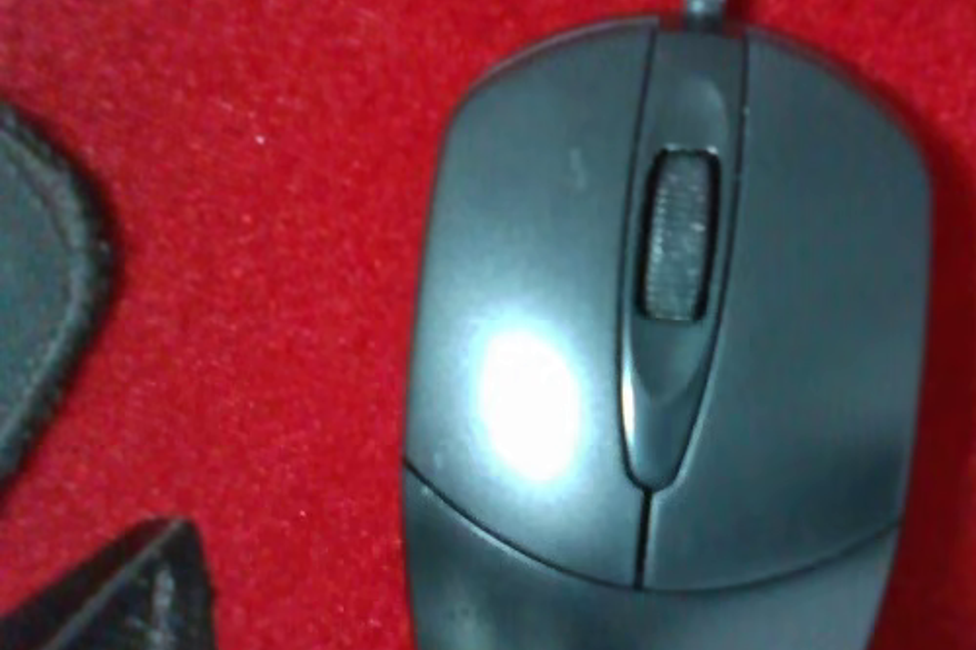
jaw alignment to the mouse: 0.1 in right and 1.0 in up.
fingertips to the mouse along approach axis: 0.8 in.
